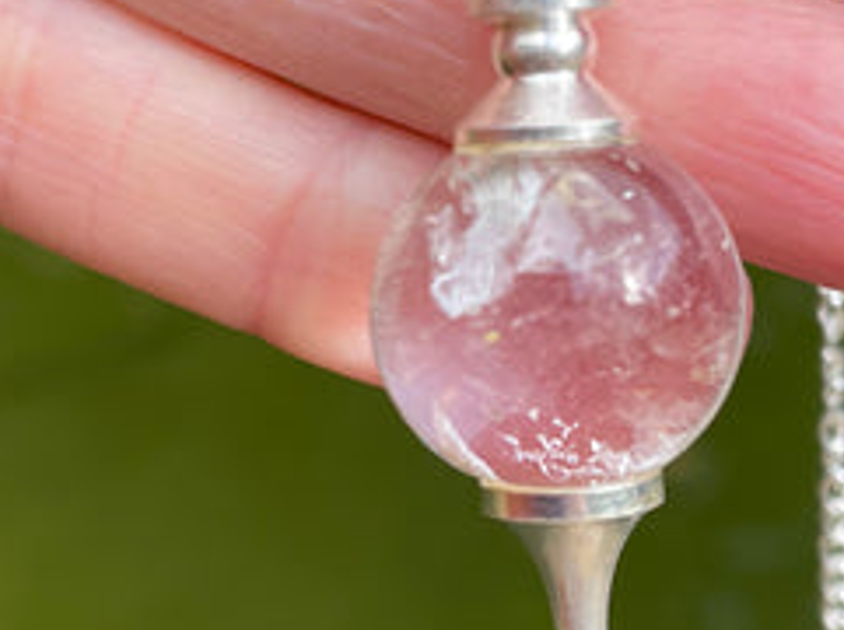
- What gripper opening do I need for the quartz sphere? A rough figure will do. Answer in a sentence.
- The quartz sphere has a width of 2 centimeters.
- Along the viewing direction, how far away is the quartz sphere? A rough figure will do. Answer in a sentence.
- The distance from the camera to the quartz sphere is 18 centimeters.
